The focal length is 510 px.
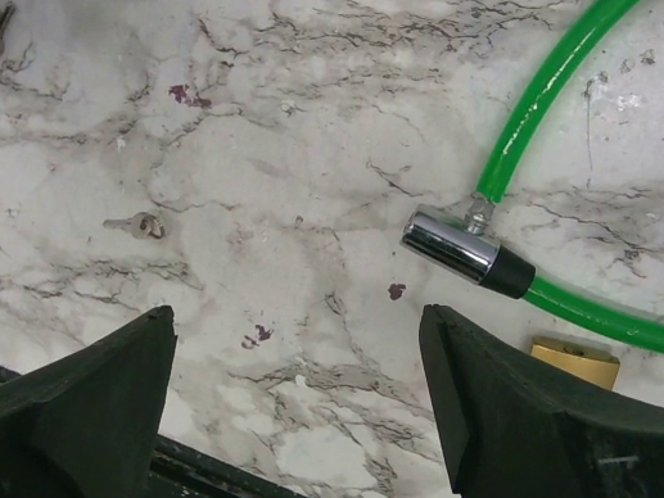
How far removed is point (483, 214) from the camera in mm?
218

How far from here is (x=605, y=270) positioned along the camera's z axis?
0.734 feet

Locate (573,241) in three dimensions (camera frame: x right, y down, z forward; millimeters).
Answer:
(107, -3, 225)

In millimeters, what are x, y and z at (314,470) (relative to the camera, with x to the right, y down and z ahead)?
(-10, 128, 289)

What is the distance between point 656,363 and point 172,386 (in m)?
0.257

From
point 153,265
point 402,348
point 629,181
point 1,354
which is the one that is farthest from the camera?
point 1,354

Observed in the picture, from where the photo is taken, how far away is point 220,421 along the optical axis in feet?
0.985

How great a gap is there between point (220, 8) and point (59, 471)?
0.226 m

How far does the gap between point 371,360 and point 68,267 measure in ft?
0.638

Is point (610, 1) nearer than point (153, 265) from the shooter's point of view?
Yes

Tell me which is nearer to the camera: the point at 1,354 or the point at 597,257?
the point at 597,257

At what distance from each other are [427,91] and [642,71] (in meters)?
0.086

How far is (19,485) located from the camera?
0.069m

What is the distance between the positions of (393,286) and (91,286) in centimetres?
18.6

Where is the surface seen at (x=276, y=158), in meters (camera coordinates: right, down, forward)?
(-0.028, -0.046, 0.254)

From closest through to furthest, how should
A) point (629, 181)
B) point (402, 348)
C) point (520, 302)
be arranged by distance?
point (629, 181)
point (520, 302)
point (402, 348)

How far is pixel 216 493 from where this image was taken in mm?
316

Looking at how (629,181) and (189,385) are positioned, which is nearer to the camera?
(629,181)

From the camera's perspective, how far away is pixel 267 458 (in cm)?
29.7

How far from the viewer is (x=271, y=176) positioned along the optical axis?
0.257 meters

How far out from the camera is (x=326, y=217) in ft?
0.832

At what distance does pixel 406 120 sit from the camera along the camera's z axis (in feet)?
0.764

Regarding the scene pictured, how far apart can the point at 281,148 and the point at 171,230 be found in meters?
0.081
